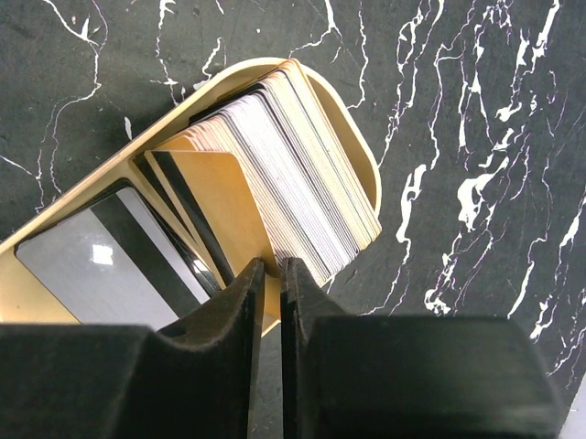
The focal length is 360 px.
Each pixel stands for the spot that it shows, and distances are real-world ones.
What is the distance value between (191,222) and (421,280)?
0.174 metres

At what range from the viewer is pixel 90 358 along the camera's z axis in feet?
0.103

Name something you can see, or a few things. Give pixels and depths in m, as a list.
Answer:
- tan oval tray [18,297]: 0.153 m

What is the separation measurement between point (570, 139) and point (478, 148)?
0.309ft

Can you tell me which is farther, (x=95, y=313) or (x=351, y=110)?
(x=351, y=110)

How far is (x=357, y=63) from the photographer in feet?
0.644

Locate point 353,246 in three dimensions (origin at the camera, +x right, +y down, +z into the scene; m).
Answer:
(0.024, 0.009, 0.143)

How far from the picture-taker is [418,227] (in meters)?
0.242

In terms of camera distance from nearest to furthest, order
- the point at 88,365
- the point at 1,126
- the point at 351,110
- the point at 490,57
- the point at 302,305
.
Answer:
the point at 88,365 → the point at 302,305 → the point at 1,126 → the point at 351,110 → the point at 490,57

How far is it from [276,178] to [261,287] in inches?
1.50

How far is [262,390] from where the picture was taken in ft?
0.758

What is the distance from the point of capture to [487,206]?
10.27 inches

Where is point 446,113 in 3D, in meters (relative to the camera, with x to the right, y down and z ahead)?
(0.096, -0.069, 0.226)

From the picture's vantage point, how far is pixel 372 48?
197 millimetres

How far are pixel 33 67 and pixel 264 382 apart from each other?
0.676 feet

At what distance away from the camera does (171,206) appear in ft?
0.515

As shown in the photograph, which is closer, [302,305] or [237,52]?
[302,305]

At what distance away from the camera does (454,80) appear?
0.222m
